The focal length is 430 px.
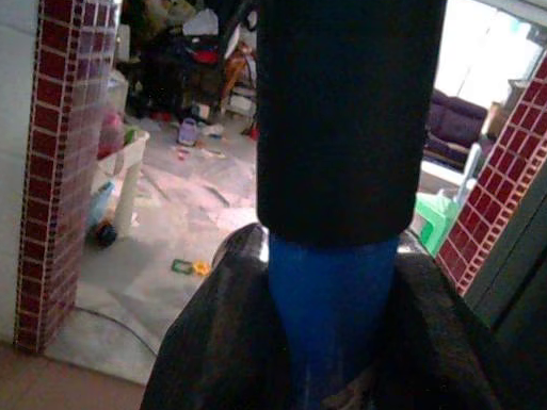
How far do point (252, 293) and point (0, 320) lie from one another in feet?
3.64

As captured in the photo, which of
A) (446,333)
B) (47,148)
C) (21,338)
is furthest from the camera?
(21,338)

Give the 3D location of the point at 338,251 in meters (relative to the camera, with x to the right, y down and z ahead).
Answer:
(0.009, 0.007, 0.060)

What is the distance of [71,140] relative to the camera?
82.7cm

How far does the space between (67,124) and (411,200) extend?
33.11 inches

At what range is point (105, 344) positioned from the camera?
41.93 inches

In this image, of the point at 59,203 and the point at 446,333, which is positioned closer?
the point at 446,333

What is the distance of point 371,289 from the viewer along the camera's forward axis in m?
0.06

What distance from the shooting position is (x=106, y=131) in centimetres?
111.0

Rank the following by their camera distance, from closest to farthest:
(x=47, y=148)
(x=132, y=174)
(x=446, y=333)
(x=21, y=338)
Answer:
(x=446, y=333), (x=47, y=148), (x=21, y=338), (x=132, y=174)

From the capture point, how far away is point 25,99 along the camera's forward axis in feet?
2.56

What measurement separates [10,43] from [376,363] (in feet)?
2.85

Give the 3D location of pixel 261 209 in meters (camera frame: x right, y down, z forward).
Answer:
(-0.002, 0.001, 0.065)

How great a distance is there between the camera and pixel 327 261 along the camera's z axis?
61mm

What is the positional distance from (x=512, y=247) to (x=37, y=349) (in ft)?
3.39

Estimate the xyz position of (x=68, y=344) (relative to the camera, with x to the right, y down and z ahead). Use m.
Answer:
(-0.488, 0.334, 1.034)

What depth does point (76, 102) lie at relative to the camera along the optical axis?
2.626 ft

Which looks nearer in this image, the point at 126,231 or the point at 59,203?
the point at 59,203

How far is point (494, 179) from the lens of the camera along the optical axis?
0.89 m

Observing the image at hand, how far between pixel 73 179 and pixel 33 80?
7.97 inches

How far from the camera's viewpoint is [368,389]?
0.07 meters

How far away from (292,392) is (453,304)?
3.0 cm

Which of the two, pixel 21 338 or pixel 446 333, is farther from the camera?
pixel 21 338
